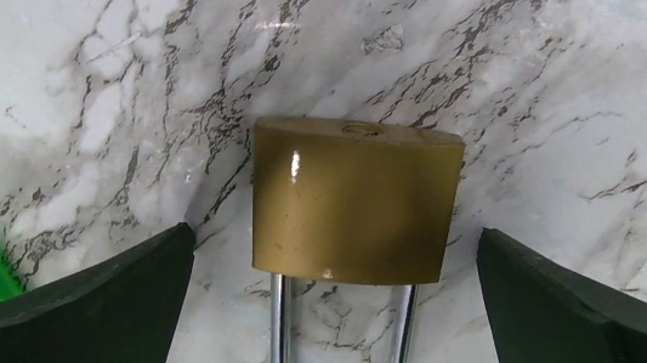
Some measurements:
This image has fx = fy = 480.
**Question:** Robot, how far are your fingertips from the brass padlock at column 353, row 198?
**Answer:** About 2.8 centimeters straight-line.

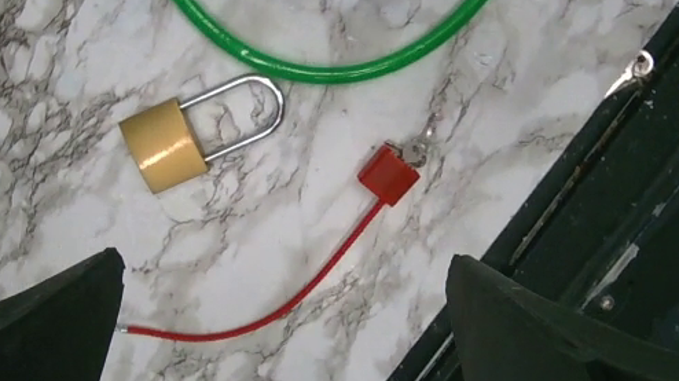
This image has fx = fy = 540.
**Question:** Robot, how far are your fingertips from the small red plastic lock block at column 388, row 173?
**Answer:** About 23.8 centimeters straight-line.

